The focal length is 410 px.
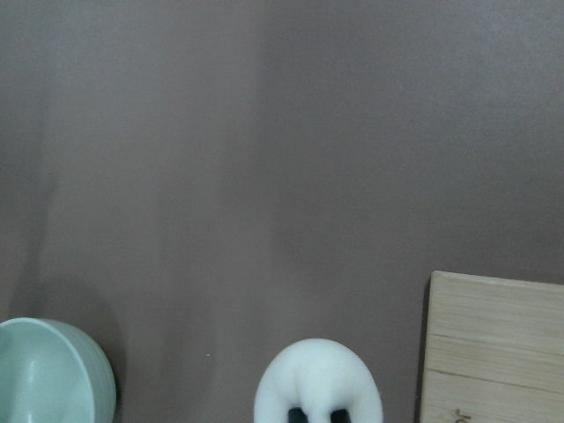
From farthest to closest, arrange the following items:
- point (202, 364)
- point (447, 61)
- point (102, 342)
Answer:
point (102, 342) → point (202, 364) → point (447, 61)

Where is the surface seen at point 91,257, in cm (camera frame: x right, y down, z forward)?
(-17.6, 4.4, 37.3)

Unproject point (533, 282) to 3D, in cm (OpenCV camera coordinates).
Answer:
(15.9, 4.6, 25.9)

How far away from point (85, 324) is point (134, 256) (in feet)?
0.260

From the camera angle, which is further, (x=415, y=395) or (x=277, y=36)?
(x=277, y=36)

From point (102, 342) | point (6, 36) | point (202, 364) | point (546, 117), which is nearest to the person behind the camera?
point (546, 117)

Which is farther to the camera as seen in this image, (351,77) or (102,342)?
(102,342)

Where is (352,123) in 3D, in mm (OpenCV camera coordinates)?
(53, -67, 315)

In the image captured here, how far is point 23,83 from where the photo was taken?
1.367 feet

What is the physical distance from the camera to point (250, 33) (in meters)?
0.347

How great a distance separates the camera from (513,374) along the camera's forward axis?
0.831ft

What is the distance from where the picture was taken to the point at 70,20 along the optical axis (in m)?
0.406

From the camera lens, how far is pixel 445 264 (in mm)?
287

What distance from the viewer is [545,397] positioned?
0.247m

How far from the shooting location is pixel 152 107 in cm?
36.9

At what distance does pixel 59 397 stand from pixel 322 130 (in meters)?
0.321

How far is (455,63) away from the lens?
0.298 metres

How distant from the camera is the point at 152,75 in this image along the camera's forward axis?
37.2 centimetres

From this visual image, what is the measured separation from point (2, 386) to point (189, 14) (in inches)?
14.36

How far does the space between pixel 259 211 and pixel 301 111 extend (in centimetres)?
8.8

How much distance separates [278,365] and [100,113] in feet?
1.046

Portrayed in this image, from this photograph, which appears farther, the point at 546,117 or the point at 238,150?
the point at 238,150

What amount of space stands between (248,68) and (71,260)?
9.42 inches
